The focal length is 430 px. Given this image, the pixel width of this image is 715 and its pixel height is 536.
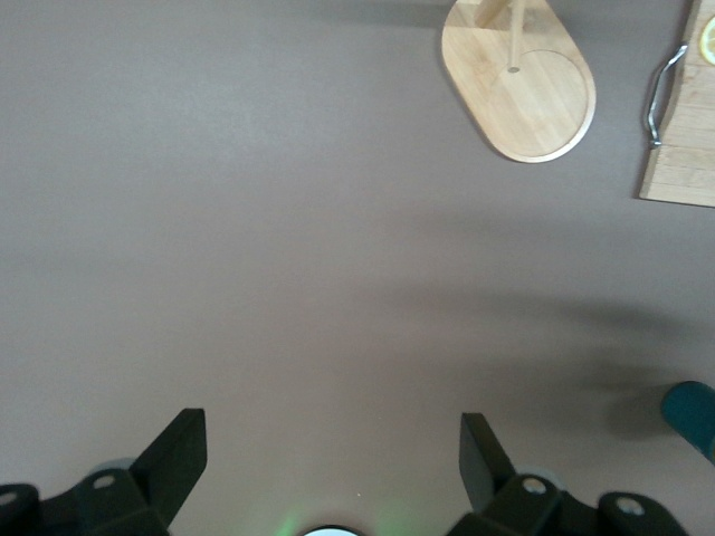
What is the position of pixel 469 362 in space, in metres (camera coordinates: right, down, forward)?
(0.153, 0.126, 0.609)

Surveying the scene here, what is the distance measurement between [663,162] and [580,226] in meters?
0.117

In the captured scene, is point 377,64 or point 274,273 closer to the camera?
point 377,64

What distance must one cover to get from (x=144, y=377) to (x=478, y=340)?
1.578ft

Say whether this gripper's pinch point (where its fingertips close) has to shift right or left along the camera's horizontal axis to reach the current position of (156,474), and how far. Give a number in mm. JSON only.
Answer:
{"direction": "left", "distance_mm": 45}

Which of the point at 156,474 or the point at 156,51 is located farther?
the point at 156,51

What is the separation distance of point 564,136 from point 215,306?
501 mm

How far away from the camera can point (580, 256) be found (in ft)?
1.866

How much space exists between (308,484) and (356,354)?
9.07 inches

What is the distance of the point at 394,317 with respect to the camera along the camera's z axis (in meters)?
0.594

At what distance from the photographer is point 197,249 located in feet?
1.888

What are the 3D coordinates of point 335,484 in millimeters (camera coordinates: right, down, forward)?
(-39, 325, 663)

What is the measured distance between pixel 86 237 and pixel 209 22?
1.043ft

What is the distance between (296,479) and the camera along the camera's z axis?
662 millimetres

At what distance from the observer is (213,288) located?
0.588 metres

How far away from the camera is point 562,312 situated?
58.8cm

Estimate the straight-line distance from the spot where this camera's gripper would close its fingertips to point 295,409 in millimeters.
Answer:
495

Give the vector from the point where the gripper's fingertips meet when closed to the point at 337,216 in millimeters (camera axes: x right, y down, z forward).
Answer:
(-19, -136, 397)

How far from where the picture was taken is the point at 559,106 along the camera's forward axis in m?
0.514

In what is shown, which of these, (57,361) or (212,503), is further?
(212,503)

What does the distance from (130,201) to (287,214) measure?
0.677 feet

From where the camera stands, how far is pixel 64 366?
62.2cm

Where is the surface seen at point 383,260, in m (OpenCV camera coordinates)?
(0.030, -0.016, 0.575)

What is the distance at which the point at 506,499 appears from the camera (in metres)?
0.100

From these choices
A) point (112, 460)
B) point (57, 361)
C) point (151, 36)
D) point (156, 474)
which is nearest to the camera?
point (156, 474)

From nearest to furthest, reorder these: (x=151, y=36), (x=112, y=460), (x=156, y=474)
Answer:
(x=156, y=474)
(x=151, y=36)
(x=112, y=460)

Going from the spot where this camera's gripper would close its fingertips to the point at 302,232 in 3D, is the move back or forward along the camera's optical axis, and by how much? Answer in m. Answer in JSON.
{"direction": "forward", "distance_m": 0.403}
